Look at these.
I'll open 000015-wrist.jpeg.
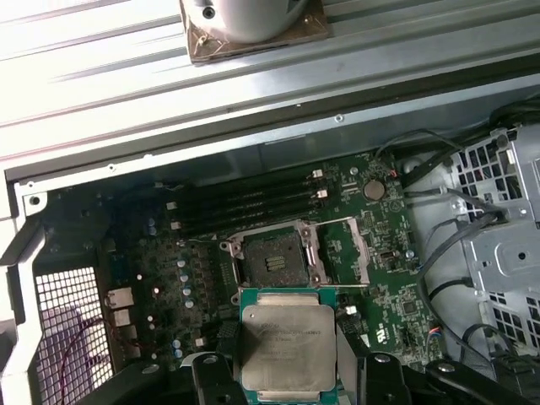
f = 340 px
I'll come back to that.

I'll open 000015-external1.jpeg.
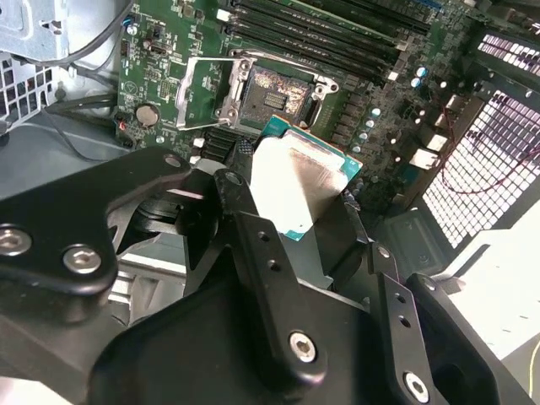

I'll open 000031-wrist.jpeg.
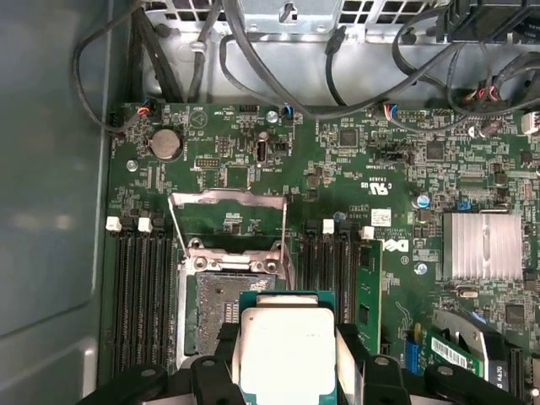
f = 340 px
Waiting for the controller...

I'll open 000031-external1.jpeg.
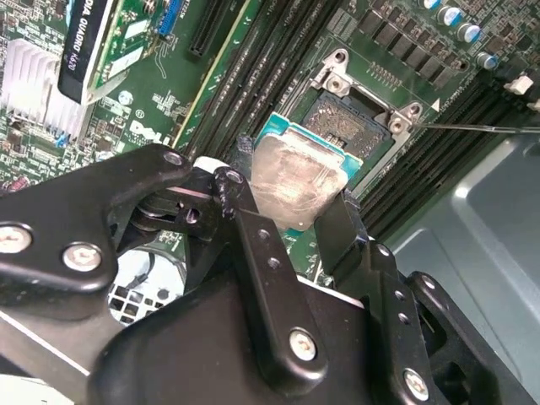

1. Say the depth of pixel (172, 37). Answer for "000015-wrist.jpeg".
38.5 cm
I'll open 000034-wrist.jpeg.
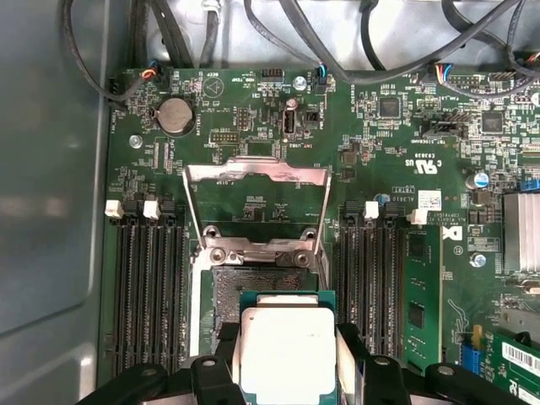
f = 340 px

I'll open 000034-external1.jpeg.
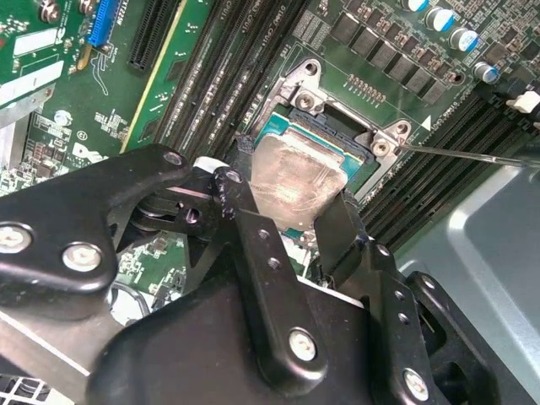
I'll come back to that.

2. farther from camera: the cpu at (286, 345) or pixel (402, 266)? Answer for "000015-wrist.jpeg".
Pixel (402, 266)
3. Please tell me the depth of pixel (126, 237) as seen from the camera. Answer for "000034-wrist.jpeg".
18.7 cm
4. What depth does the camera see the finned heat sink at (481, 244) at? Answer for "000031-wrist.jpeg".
20.9 cm
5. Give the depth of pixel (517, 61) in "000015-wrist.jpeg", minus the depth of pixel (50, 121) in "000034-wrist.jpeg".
4.7 cm
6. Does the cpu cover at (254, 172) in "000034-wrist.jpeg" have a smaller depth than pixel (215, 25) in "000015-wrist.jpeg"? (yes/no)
Yes
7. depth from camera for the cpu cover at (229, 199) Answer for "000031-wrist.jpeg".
22.6 cm
